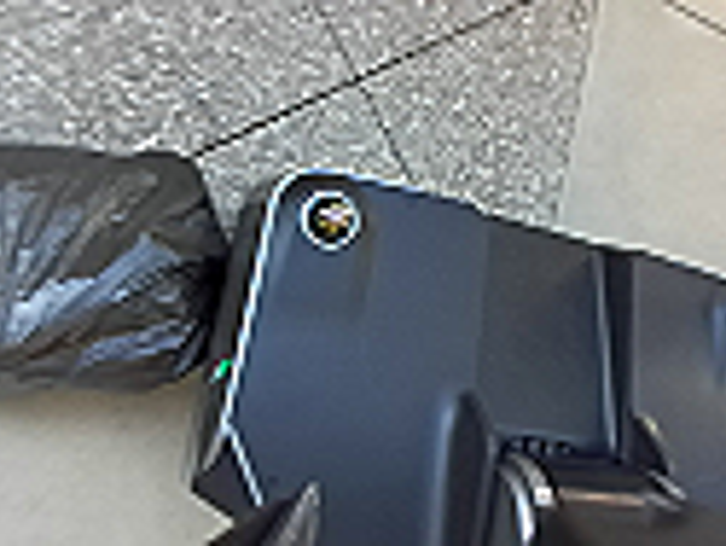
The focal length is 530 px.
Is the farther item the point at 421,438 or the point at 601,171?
the point at 601,171

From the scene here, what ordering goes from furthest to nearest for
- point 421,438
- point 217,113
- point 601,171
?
point 601,171 > point 217,113 > point 421,438

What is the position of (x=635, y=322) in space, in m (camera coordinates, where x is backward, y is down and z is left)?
(-0.588, 0.057, -0.312)

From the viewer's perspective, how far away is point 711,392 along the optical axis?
60.7cm

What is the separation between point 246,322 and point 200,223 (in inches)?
5.25

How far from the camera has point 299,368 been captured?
1.537ft

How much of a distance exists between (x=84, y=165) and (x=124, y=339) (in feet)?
0.57

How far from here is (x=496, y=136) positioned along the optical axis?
89.2 cm

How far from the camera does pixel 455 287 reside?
0.52m

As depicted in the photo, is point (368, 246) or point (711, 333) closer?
point (368, 246)

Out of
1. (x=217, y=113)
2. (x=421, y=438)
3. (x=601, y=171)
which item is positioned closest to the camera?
(x=421, y=438)

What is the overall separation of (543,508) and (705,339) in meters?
0.37

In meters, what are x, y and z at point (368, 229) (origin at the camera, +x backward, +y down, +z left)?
(-0.506, -0.042, -0.006)

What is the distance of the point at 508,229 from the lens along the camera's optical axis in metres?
0.61

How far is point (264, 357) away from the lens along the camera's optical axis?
462mm

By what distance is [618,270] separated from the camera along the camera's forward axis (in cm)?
61.6

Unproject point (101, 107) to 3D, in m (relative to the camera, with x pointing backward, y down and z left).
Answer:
(-0.734, -0.225, 0.354)

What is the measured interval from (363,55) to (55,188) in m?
0.52

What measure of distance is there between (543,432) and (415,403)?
0.523ft

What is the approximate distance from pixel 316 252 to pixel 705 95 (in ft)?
3.20

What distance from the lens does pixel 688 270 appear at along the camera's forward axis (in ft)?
2.05

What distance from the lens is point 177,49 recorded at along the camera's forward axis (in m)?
0.77

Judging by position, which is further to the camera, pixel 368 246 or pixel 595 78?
pixel 595 78
